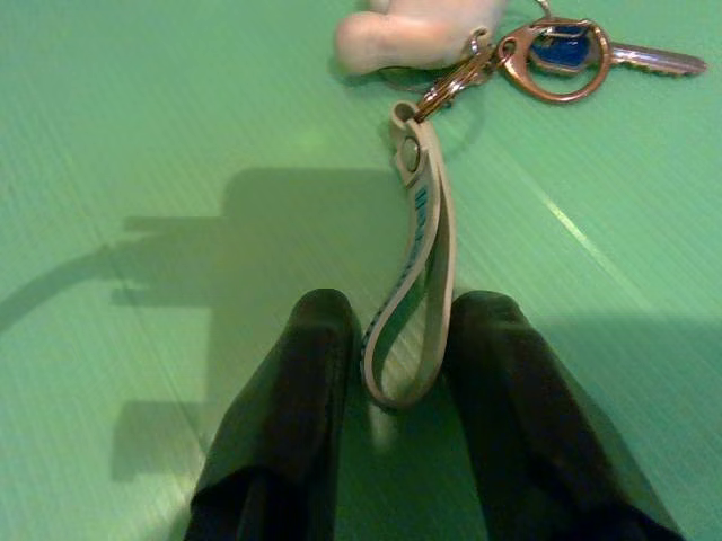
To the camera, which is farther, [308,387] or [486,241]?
[486,241]

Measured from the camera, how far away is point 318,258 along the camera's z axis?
0.111m

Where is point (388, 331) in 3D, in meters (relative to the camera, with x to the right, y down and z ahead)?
(0.005, 0.014, 0.105)

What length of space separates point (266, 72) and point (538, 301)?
95 millimetres

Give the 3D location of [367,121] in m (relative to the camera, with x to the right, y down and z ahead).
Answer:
(0.000, -0.040, 0.121)

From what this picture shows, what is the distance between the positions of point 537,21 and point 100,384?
14.2 cm

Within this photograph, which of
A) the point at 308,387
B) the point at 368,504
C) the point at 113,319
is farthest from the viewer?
the point at 113,319

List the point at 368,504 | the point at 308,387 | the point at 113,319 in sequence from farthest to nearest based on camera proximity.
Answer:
1. the point at 113,319
2. the point at 368,504
3. the point at 308,387

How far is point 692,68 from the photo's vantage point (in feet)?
0.394

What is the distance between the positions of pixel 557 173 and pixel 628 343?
4.4 cm

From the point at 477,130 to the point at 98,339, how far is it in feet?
0.345

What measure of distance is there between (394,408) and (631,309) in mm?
60

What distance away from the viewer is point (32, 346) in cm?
10.5

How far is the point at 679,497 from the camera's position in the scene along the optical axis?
3.60 inches

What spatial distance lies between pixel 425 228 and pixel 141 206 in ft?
0.240

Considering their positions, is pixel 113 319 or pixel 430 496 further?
pixel 113 319

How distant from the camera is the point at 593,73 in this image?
0.404ft

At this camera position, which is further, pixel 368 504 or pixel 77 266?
pixel 77 266

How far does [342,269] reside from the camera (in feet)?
0.357

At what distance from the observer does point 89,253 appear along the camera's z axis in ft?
0.372

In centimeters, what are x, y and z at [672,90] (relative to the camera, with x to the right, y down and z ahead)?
(8.2, -4.8, 12.1)

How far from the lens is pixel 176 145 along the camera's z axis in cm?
12.3

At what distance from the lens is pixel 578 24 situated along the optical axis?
0.397 feet
